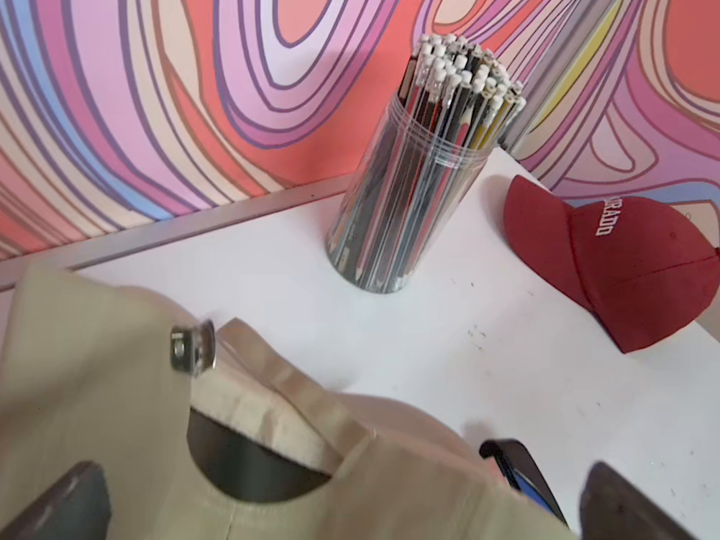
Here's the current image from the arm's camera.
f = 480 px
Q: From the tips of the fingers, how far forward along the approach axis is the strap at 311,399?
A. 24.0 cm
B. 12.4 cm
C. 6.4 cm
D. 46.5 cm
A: B
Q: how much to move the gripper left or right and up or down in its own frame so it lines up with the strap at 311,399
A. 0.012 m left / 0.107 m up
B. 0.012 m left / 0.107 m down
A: B
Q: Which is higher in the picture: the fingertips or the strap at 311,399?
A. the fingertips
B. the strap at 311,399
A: B
